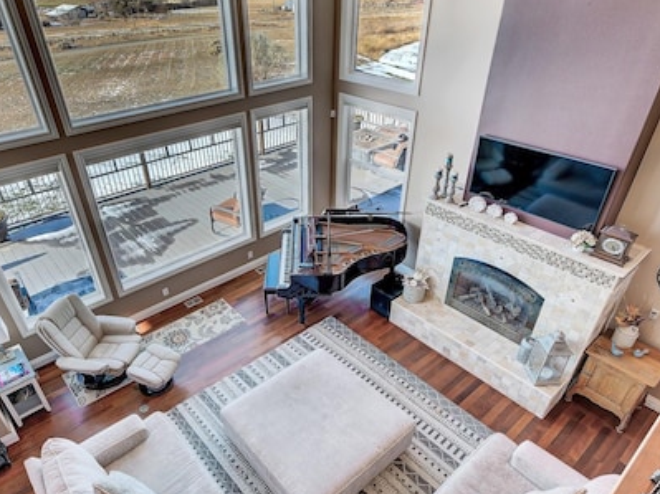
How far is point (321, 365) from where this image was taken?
4.75m

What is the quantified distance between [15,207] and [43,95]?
125cm

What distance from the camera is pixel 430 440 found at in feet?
15.6

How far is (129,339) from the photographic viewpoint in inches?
207

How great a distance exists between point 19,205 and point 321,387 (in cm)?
370

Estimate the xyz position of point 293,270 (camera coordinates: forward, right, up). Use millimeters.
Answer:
(5913, -474, -285)

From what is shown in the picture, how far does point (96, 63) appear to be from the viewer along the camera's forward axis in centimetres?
470

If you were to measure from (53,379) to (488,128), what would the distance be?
18.7 ft

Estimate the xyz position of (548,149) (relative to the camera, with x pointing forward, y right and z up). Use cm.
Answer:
(456, 218, 98)

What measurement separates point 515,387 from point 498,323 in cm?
76

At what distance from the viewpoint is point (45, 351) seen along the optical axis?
5446 millimetres

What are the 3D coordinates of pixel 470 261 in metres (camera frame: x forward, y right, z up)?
(5.58, 1.70, -0.17)

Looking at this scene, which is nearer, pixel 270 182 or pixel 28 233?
pixel 28 233

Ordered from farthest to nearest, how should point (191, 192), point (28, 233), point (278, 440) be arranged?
1. point (191, 192)
2. point (28, 233)
3. point (278, 440)

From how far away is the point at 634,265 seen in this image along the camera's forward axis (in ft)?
14.4

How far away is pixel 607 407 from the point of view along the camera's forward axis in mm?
4895

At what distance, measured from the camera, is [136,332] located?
5.55 meters

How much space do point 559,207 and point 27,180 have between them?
5.54 metres

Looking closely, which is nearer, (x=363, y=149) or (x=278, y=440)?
(x=278, y=440)

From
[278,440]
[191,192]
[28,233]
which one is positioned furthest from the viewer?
[191,192]

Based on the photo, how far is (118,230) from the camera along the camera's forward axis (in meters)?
5.74

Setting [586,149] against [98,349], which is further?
[98,349]

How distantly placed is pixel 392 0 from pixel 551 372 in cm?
478
